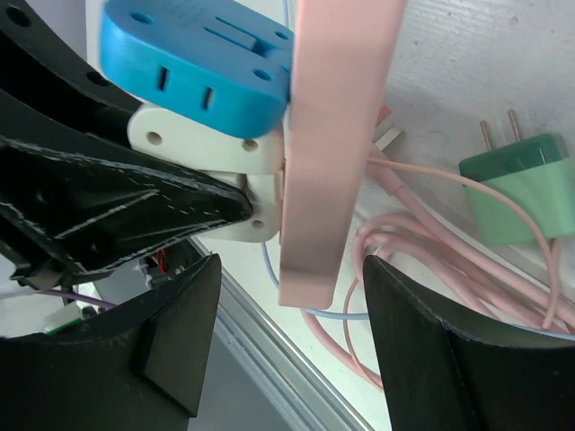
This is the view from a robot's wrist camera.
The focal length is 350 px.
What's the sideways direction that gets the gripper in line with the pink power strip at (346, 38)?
right
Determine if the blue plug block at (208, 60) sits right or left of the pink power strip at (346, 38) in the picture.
left
